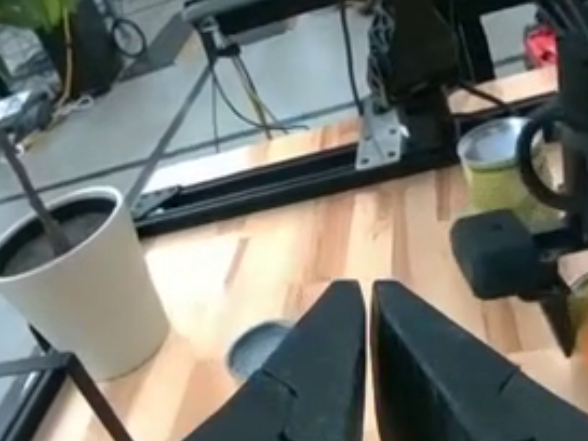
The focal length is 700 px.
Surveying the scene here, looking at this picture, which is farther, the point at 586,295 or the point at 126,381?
the point at 126,381

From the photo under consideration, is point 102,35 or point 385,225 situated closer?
point 385,225

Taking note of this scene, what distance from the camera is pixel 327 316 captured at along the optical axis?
0.296 ft

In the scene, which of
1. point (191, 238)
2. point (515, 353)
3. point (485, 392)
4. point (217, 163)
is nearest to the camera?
point (485, 392)

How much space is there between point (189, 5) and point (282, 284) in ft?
2.282

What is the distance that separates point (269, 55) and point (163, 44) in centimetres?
141.9

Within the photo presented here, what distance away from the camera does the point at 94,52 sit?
15.836ft

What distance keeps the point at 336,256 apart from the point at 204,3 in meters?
0.669

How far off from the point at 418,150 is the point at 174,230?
306 mm

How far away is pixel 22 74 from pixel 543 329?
518.1cm

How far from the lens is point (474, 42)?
1068 mm

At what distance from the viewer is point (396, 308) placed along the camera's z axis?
9.4 centimetres

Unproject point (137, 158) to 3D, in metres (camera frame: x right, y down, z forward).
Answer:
(-0.803, -0.318, 3.591)

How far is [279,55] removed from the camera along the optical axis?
4117mm

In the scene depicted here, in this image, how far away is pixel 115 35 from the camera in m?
5.227

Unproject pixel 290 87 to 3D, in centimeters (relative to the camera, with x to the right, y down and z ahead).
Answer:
(-1.7, -69.7, 363.8)

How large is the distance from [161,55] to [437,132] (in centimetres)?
458.5

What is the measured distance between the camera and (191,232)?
2.726 feet

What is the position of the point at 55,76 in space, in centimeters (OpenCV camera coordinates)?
(-167.2, -100.8, 486.8)

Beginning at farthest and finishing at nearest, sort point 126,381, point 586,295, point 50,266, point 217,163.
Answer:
point 217,163, point 126,381, point 50,266, point 586,295

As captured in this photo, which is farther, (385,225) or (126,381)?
(385,225)

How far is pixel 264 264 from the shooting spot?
0.717 metres

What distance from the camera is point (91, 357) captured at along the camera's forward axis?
634mm
